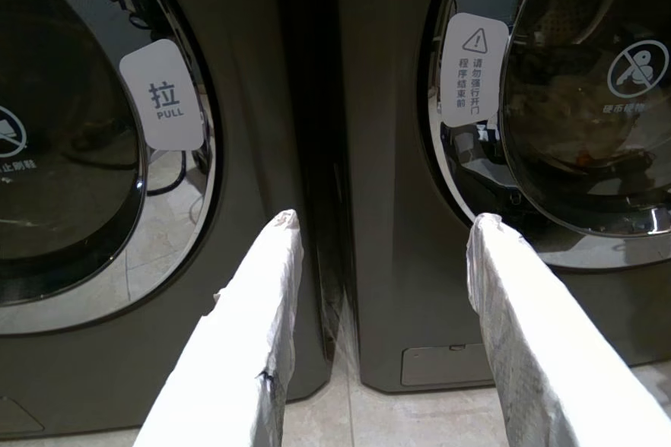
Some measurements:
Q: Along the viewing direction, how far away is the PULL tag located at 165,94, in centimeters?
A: 41.9 centimeters.
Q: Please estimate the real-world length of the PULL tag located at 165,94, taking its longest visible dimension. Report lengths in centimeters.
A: 9.4 centimeters.
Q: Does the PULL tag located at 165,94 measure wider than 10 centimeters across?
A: Nope.
